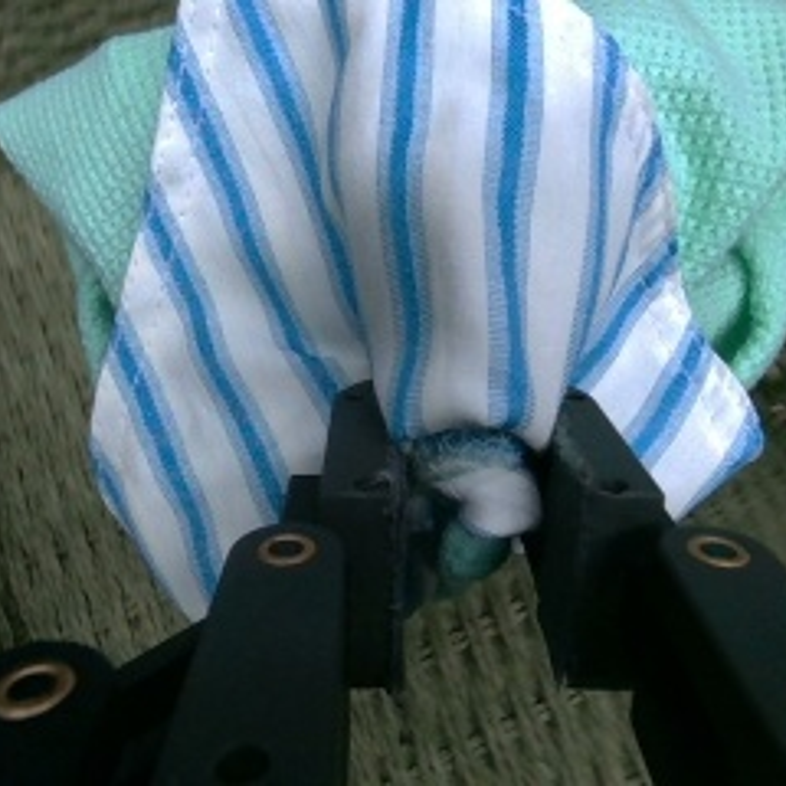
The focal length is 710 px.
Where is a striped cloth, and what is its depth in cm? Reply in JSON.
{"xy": [407, 234], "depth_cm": 8.1}
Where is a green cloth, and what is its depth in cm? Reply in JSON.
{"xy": [751, 63], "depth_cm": 9.8}
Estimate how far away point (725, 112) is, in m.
0.093
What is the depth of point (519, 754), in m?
0.208
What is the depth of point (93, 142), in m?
0.099
